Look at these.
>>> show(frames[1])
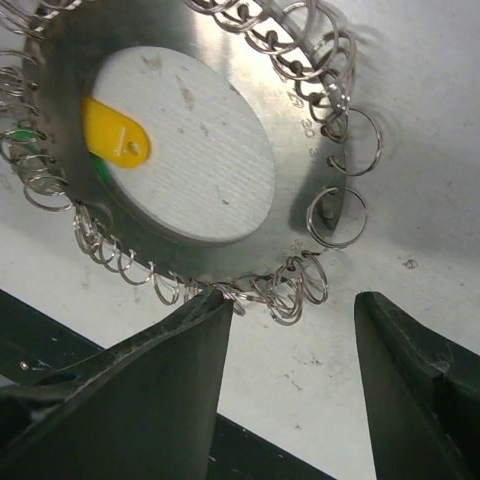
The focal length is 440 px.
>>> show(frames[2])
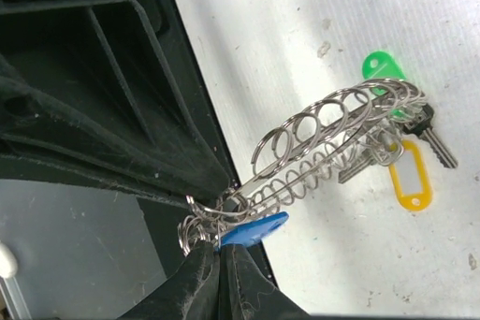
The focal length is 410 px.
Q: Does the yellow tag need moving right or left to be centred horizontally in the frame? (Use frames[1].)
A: Right.
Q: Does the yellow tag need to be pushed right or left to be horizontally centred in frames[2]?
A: Left.
